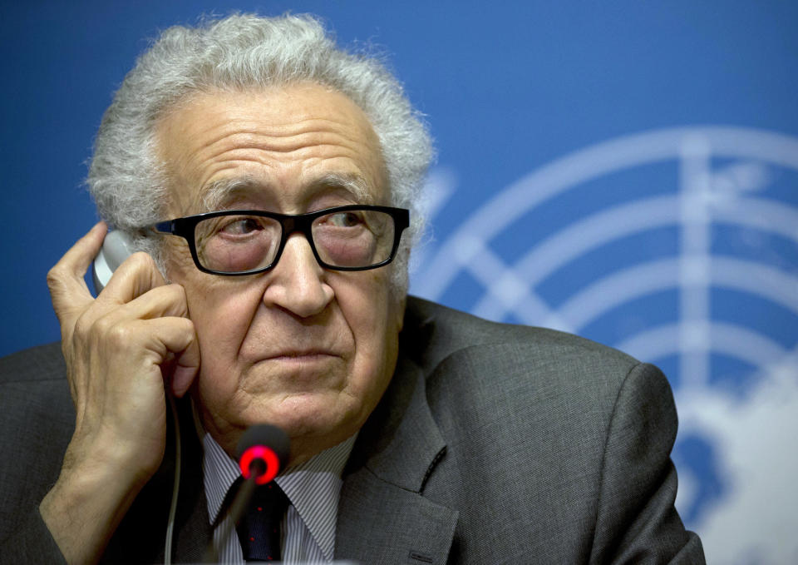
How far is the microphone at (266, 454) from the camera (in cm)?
219.4
